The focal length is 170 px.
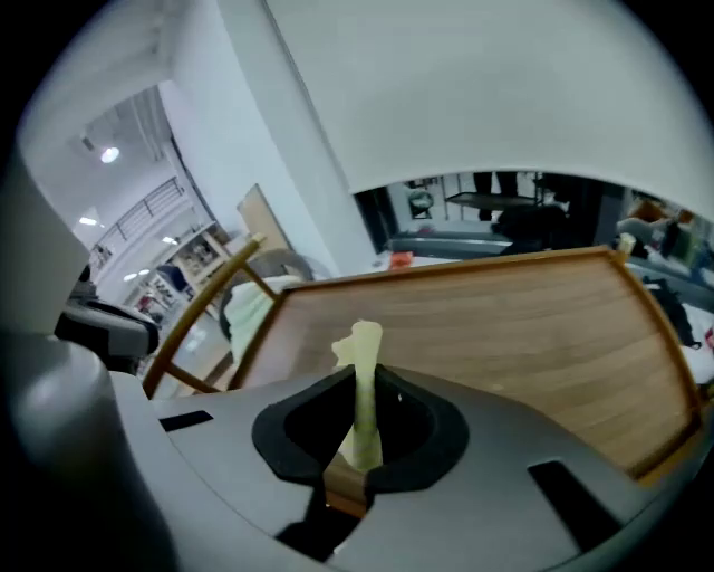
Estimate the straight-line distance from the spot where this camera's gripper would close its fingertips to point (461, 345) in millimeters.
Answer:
122

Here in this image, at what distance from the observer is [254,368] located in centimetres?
24.0

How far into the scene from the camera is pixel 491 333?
0.496 ft

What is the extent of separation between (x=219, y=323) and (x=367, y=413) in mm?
886

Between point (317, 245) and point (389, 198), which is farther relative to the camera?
point (389, 198)

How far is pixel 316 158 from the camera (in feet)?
1.747

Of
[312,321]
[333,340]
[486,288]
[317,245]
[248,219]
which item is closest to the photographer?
[486,288]

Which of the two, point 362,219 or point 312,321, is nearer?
point 312,321

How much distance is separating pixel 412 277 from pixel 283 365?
23.8 centimetres

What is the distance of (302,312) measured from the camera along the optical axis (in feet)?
0.984

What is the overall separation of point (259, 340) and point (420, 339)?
287mm

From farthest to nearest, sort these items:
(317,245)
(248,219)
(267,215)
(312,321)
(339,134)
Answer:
(248,219) → (267,215) → (317,245) → (339,134) → (312,321)

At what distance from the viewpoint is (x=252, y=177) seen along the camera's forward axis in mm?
646

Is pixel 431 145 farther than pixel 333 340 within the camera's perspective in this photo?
Yes

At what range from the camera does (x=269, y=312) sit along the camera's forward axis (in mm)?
321

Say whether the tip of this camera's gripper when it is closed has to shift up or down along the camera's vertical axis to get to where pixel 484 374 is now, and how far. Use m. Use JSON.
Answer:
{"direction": "down", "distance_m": 0.034}

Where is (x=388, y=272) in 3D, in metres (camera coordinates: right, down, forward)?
(0.039, -0.018, 0.266)

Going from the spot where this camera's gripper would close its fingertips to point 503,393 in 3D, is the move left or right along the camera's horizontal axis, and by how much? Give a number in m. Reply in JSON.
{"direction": "right", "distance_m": 0.131}

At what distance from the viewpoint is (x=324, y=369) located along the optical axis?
0.201 metres

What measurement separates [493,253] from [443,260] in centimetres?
20.9

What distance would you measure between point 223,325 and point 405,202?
121.9 cm

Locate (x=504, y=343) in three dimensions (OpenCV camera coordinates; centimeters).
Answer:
(14.3, 6.1, 13.7)

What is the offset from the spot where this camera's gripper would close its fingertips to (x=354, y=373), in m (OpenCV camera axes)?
(0.001, 0.002, -0.011)

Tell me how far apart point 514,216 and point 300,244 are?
3.288 ft

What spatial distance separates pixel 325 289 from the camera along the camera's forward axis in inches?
12.57

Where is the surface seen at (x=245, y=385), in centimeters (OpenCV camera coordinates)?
(-19.5, 16.9, 21.8)

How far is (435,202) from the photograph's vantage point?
1227mm
